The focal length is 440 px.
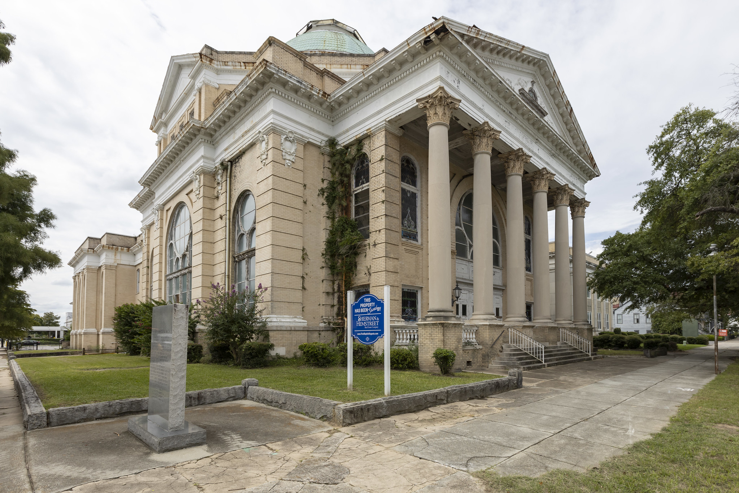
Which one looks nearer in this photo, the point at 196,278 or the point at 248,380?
the point at 248,380

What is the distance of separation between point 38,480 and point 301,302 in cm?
1412

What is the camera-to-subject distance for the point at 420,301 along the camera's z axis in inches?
783

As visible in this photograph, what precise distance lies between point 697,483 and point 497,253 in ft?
75.1

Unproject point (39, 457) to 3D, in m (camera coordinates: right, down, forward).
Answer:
(-4.32, 2.76, 5.72)

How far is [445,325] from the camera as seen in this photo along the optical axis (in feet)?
48.4

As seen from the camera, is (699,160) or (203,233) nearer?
(699,160)

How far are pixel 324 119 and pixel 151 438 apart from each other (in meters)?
17.4

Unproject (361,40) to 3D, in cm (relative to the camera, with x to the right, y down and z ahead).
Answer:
(-65, -1673, 3559)

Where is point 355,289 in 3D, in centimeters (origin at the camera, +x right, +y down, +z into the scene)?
(-62, 195, 1964)

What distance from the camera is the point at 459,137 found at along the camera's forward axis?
21.7 metres

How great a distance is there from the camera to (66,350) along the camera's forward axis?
37312 mm

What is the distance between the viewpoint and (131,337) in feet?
87.8

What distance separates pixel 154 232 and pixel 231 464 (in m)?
31.6

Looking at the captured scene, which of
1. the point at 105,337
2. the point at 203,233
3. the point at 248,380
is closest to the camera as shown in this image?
the point at 248,380

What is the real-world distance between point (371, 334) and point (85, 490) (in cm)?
582

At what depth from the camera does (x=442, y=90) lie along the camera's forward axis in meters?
16.2

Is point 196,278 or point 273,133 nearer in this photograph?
point 273,133

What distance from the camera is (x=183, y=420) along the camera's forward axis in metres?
6.35

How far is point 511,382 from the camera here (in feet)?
37.8

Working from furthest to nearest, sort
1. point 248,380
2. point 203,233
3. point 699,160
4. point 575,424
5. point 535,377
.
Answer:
point 203,233
point 699,160
point 535,377
point 248,380
point 575,424

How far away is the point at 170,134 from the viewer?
32.5 metres

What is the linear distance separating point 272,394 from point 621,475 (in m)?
6.42
